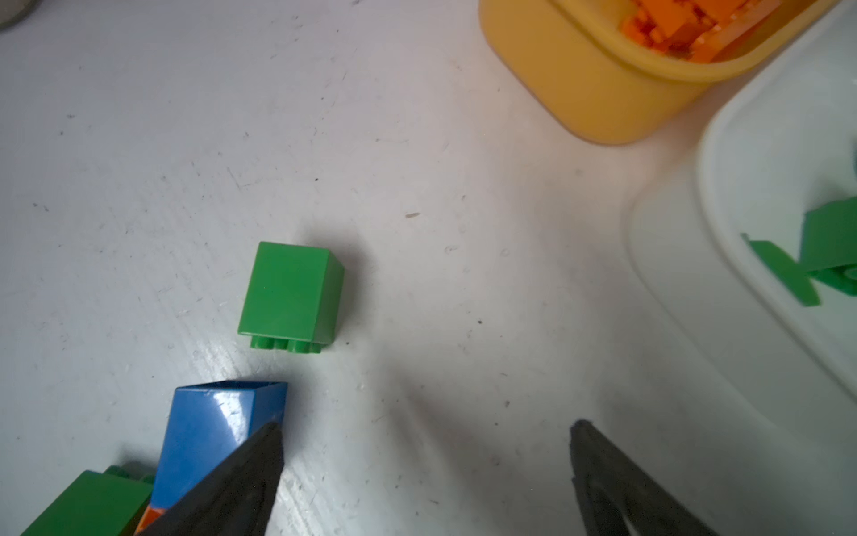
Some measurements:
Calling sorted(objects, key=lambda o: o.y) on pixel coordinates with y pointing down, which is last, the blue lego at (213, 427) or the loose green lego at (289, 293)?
the blue lego
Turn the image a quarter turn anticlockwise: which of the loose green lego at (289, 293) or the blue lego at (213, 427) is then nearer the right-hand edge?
the blue lego
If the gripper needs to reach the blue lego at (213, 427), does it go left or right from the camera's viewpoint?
left
